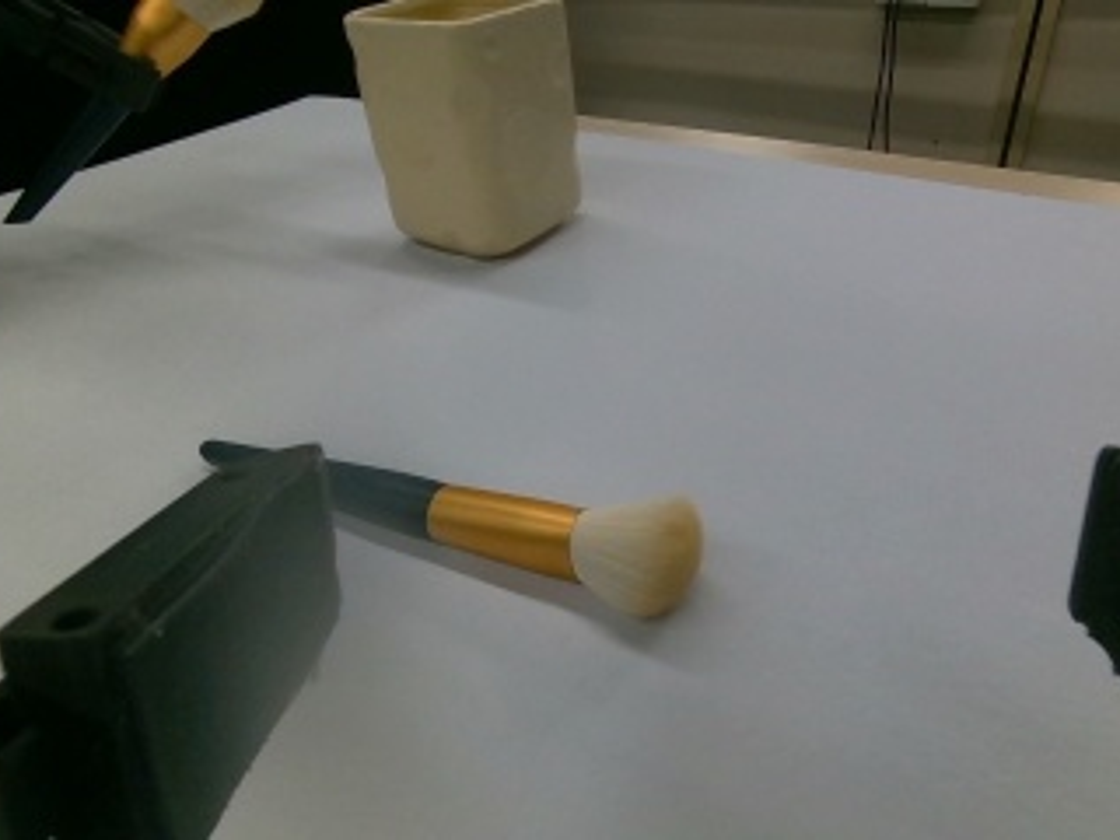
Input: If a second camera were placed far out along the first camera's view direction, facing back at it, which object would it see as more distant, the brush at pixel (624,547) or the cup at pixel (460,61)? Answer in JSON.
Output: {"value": "the brush"}
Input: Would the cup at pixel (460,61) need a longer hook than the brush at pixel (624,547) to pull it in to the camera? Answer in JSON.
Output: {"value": "yes"}
